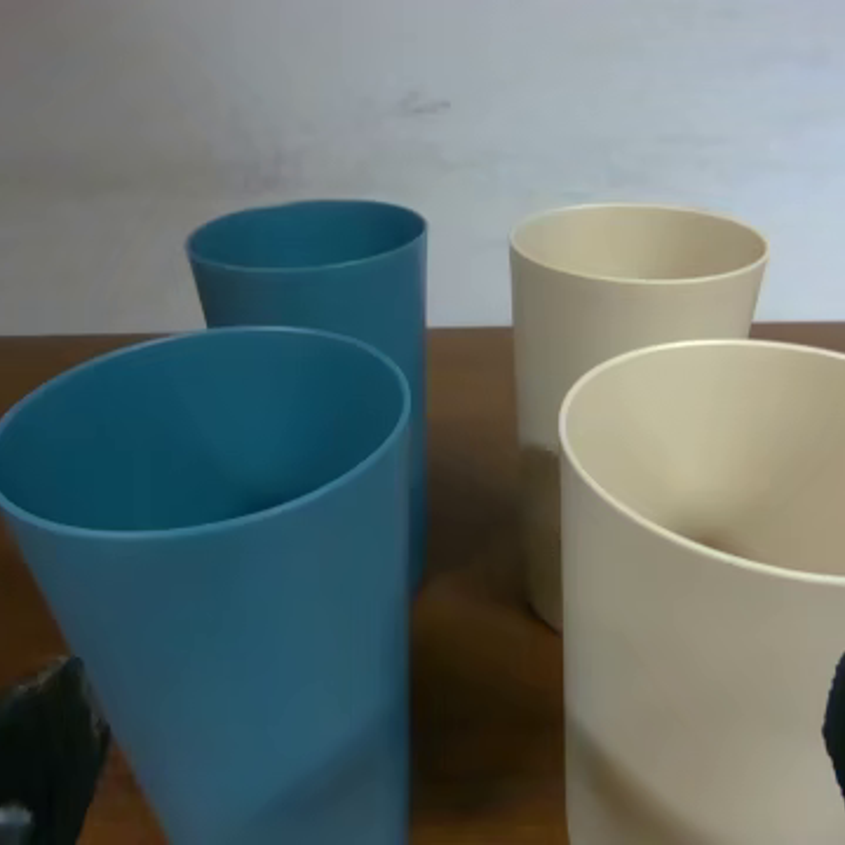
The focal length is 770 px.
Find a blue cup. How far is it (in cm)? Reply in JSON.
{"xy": [195, 465], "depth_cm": 20.9}
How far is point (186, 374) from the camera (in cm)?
19.6
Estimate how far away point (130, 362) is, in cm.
18.7
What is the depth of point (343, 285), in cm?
24.9
